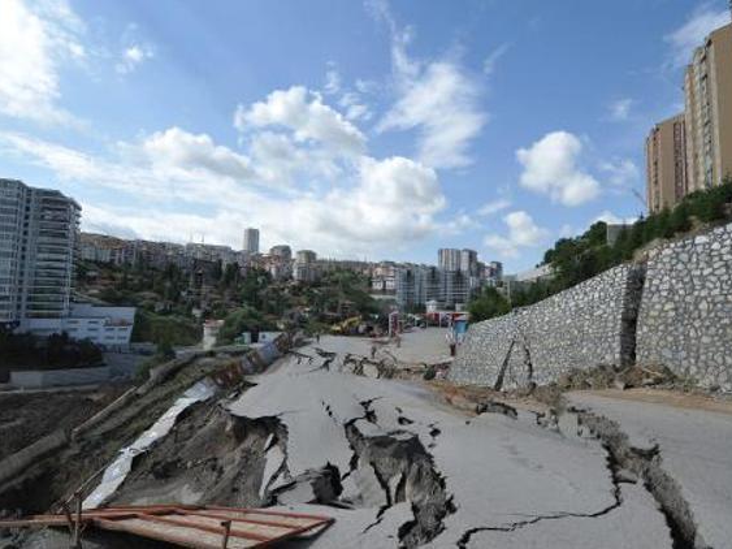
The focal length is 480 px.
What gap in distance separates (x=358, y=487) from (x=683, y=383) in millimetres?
6146

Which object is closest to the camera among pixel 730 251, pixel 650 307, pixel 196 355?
pixel 730 251

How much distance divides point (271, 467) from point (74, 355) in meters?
59.1

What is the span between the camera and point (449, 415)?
8214 mm

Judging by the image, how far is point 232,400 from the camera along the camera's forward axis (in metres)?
13.9

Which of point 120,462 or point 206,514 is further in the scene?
point 120,462

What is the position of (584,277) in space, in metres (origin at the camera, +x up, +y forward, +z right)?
(-0.17, 23.10, 10.79)

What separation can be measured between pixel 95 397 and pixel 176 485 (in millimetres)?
36620

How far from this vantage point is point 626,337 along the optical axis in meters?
9.55

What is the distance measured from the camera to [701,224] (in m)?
30.2

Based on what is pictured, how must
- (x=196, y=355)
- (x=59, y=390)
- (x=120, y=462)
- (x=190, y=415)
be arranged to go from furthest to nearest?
(x=59, y=390) → (x=196, y=355) → (x=190, y=415) → (x=120, y=462)

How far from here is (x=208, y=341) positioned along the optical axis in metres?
62.5

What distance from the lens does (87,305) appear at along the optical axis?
72.8 metres

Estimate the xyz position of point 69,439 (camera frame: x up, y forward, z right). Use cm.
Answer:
(-741, 2183, -1331)

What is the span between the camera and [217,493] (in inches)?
276

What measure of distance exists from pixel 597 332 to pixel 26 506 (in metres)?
18.4

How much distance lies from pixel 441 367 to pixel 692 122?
173 ft

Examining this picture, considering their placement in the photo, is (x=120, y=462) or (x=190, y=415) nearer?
(x=120, y=462)

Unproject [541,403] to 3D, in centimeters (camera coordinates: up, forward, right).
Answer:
(-246, 893, 334)

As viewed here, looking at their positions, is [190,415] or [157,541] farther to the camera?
[190,415]

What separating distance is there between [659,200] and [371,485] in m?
76.7

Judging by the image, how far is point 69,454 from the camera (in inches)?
704

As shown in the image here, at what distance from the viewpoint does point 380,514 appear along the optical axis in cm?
396
